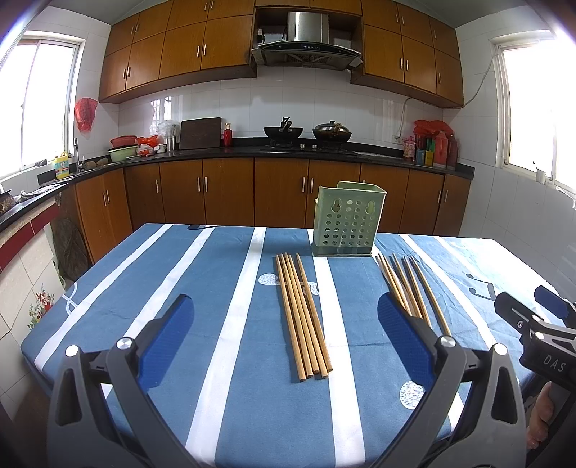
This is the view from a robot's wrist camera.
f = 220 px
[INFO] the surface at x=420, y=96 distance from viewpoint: 5.2 feet.
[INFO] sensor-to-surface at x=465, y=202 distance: 5.2 feet.
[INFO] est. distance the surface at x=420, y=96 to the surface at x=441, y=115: 1.5 feet.
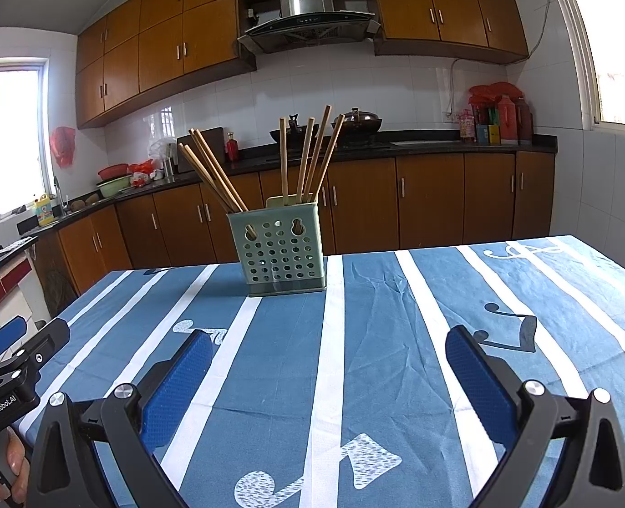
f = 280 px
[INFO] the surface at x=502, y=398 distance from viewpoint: 0.2 feet.
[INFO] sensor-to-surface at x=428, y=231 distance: 5.2 feet.
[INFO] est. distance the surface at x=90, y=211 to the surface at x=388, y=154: 6.3 feet.
